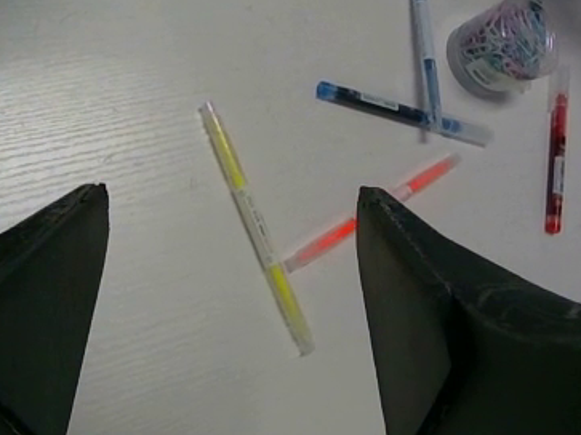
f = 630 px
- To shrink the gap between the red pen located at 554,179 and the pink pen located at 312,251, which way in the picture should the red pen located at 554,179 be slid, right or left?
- Left.
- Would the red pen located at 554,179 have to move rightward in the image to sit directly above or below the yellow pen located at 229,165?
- No.
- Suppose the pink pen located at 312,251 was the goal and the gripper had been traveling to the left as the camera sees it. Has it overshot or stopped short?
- Overshot.
